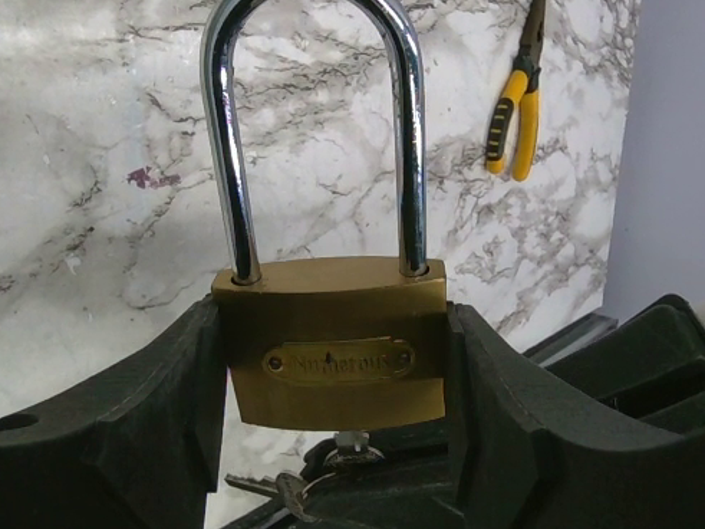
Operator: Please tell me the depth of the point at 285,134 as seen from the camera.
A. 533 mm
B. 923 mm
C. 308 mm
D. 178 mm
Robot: C
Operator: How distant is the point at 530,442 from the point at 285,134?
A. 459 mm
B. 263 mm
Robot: B
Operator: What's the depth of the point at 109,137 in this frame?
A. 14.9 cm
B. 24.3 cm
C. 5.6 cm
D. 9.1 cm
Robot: B
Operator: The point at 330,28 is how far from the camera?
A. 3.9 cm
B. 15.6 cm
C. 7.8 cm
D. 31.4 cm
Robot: D
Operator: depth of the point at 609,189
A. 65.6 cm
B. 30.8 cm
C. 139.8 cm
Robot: A
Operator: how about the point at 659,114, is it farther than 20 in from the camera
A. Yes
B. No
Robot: A
